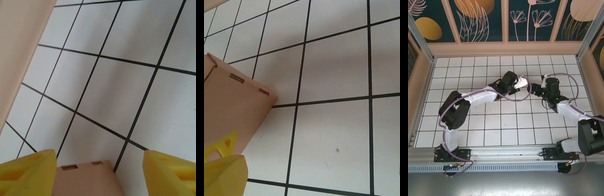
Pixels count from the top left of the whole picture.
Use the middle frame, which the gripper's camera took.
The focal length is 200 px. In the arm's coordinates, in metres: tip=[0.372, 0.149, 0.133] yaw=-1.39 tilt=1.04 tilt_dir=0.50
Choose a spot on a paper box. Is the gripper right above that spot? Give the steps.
Paper box: pixel (212, 106)
Going straight down, the gripper lands at: (383, 180)
Error right in the picture ~ -0.153 m
Error up in the picture ~ 0.076 m
Picture right, in the arm's axes = (cos(yaw), sin(yaw)) = (cos(-1.39), sin(-1.39)) = (0.180, -0.984)
Picture up, in the arm's axes = (-sin(yaw), cos(yaw)) = (0.984, 0.180)
Move = error right * picture right + error up * picture up = -0.153 * (0.180, -0.984) + 0.076 * (0.984, 0.180) = (0.047, 0.164) m
Goal = tip + move = (0.372, 0.149) + (0.047, 0.164) = (0.419, 0.313) m
Length of the move = sqrt(0.047**2 + 0.164**2) = 0.171 m
Lined up (within 0.02 m)? 0.171 >= 0.02, so no
